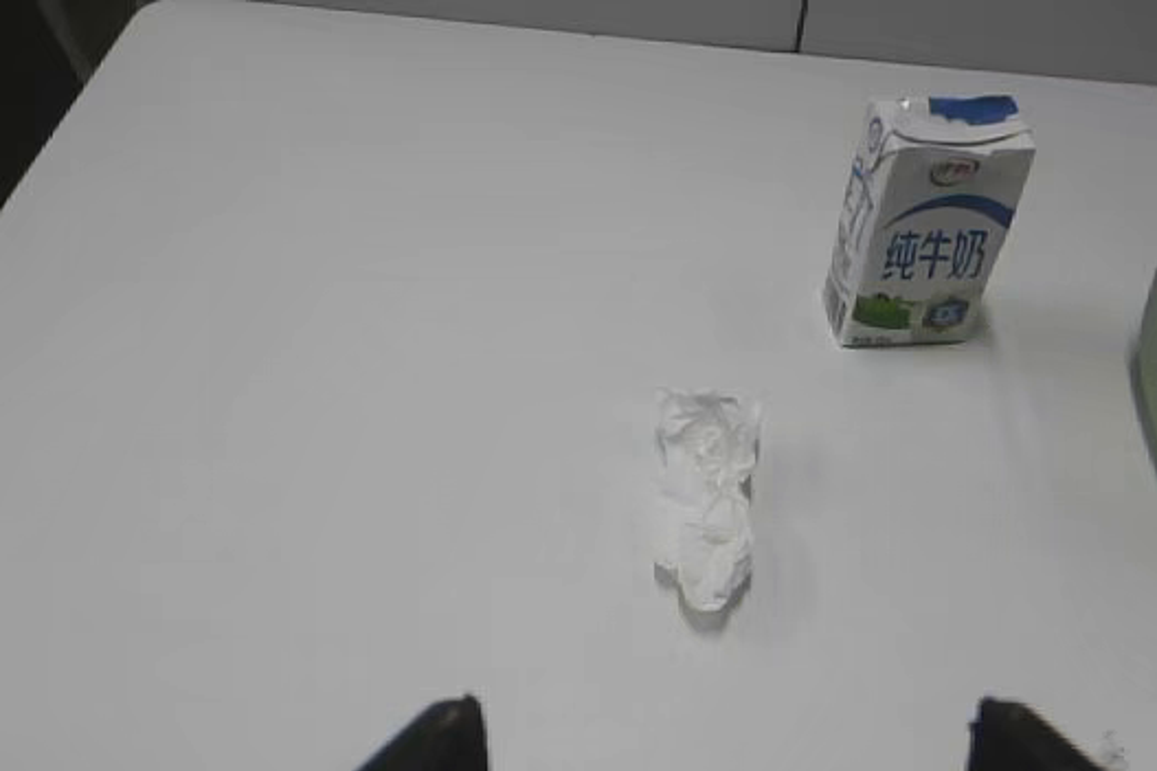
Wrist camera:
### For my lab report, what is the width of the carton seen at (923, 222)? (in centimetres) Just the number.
7.2

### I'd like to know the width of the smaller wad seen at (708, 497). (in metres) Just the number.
0.037

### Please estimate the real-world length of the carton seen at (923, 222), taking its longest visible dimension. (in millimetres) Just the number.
109

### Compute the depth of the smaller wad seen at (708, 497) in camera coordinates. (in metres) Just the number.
0.410

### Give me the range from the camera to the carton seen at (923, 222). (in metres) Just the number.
0.454

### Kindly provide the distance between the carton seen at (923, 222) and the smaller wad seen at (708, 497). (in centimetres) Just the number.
15.3

